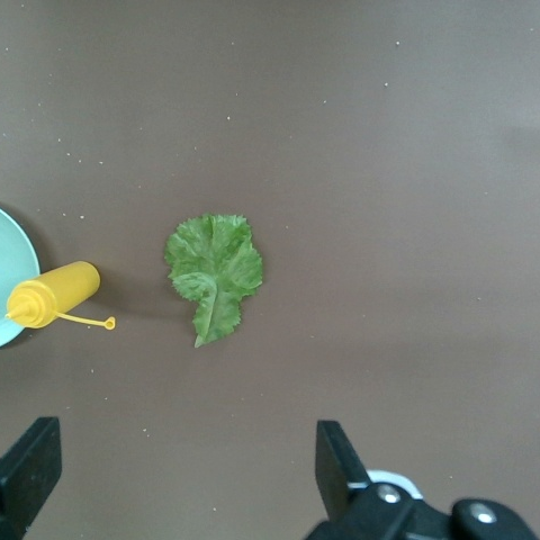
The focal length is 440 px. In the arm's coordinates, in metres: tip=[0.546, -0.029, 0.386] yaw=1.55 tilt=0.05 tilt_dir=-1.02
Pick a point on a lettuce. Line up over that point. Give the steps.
Lettuce: pixel (214, 261)
Going straight down, the gripper lands at: (223, 275)
Offset right in the image ≈ -0.011 m
Offset up in the image ≈ 0.018 m
Image right, in the arm's axes = (cos(yaw), sin(yaw)) = (cos(1.55), sin(1.55)) = (0.021, 1.000)
Image up, in the arm's axes = (-sin(yaw), cos(yaw)) = (-1.000, 0.021)
Move = offset right × image right + offset up × image up = -0.011 × (0.021, 1.000) + 0.018 × (-1.000, 0.021) = (-0.018, -0.011) m
Goal = tip + move = (0.546, -0.029) + (-0.018, -0.011) = (0.528, -0.040) m
Length of the move = √((-0.018)² + (-0.011)²) = 0.021 m
Lined up to begin with (within 0.02 m)? 0.021 ≥ 0.02, so no
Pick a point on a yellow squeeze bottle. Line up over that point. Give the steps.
Yellow squeeze bottle: pixel (42, 298)
Going straight down, the gripper lands at: (223, 275)
Offset right in the image ≈ -0.165 m
Offset up in the image ≈ 0.001 m
Image right, in the arm's axes = (cos(yaw), sin(yaw)) = (cos(1.55), sin(1.55)) = (0.021, 1.000)
Image up, in the arm's axes = (-sin(yaw), cos(yaw)) = (-1.000, 0.021)
Move = offset right × image right + offset up × image up = -0.165 × (0.021, 1.000) + 0.001 × (-1.000, 0.021) = (-0.004, -0.165) m
Goal = tip + move = (0.546, -0.029) + (-0.004, -0.165) = (0.542, -0.194) m
Length of the move = √((-0.004)² + (-0.165)²) = 0.165 m
Lined up to begin with (within 0.02 m)? 0.165 ≥ 0.02, so no
